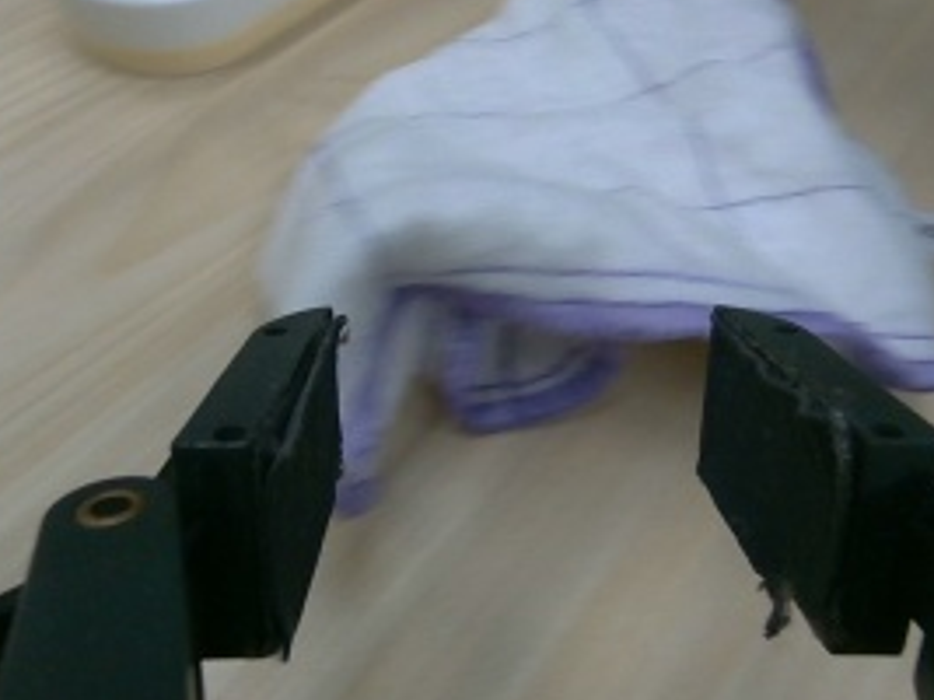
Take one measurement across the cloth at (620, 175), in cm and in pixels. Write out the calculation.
True size ≈ 14.0 cm
Opposite edges: (263, 252), (841, 129)
Size in the image = √((841 − 263)² + (252 − 129)²) = 591 px
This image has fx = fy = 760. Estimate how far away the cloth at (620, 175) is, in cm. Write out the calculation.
Distance from the camera = focal length × true size / size in the image = 760 × 14.0 / 591 = 18.0 cm
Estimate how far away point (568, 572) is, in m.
0.149
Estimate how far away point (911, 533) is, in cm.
6.3
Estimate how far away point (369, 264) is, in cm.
14.2
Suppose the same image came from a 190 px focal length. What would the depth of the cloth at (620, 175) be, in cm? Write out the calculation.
Distance from the camera = focal length × true size / size in the image = 190 × 14.0 / 591 = 4.5 cm
